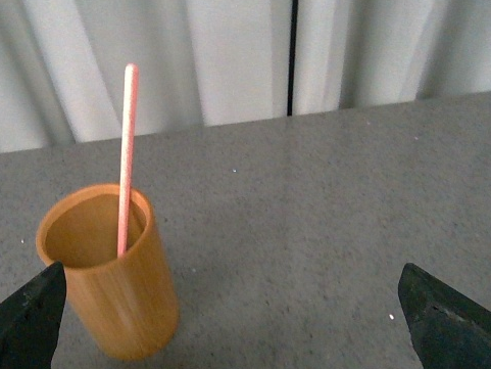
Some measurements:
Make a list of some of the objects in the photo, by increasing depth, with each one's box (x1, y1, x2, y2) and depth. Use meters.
- pink straw: [117, 63, 139, 257], 0.269 m
- orange cup: [36, 184, 179, 360], 0.274 m

